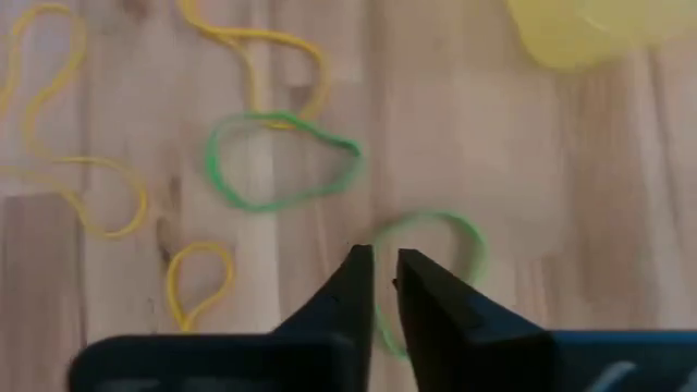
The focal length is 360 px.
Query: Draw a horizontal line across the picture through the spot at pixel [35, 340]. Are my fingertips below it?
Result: no
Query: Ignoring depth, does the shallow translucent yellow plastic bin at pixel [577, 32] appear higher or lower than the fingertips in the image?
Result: higher
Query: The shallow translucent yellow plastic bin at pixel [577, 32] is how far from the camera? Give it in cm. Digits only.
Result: 16.3
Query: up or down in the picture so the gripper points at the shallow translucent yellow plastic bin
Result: up
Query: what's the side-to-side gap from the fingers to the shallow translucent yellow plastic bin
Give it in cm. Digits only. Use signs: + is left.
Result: -9.2
